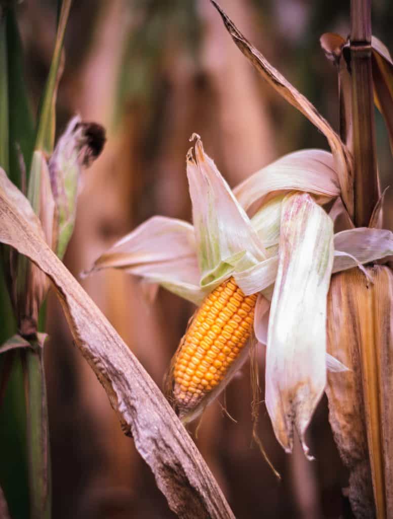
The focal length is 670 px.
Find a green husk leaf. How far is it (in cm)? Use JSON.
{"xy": [70, 174], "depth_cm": 59.3}
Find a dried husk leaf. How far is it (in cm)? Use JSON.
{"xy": [299, 320], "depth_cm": 47.2}
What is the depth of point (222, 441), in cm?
71.1
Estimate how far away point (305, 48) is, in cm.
73.6
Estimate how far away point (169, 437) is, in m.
0.477
